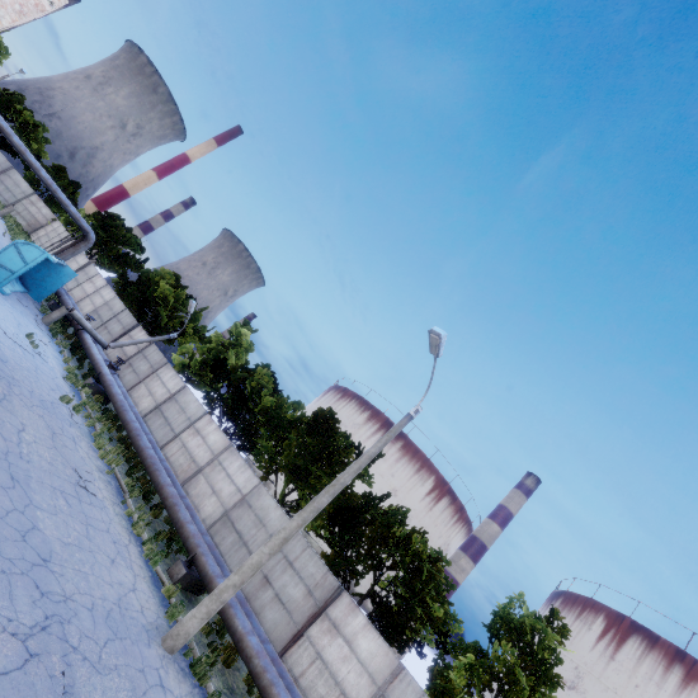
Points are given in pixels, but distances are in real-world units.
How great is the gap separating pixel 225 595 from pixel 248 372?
60.7 feet

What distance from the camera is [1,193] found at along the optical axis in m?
45.7

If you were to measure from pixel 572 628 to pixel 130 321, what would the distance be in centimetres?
8104

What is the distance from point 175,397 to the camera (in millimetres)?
22929

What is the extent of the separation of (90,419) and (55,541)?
8.76 metres

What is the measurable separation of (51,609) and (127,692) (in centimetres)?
205

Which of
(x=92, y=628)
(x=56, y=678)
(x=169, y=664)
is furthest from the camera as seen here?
(x=169, y=664)

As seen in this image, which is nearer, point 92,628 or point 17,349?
point 92,628

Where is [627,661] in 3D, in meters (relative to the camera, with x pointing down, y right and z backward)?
(45.73, 40.71, -57.29)

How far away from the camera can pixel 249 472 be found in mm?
18278

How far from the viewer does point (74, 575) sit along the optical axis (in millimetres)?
8711

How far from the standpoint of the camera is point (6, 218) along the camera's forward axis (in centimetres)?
4023

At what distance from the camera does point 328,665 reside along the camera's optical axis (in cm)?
1260

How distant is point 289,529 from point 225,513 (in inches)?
301

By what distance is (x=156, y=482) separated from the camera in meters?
15.4

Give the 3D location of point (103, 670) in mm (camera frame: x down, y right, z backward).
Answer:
(5896, -4485, -7367)

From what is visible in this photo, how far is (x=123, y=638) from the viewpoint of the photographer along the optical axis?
8.55m

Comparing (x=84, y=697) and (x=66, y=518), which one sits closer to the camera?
(x=84, y=697)

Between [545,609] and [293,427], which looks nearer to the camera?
[293,427]

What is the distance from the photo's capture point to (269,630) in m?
13.7

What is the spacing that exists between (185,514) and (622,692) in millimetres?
73360

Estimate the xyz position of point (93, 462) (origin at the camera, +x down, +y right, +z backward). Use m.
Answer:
(4.02, -8.99, -14.38)

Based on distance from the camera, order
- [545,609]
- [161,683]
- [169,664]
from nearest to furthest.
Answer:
[161,683] → [169,664] → [545,609]
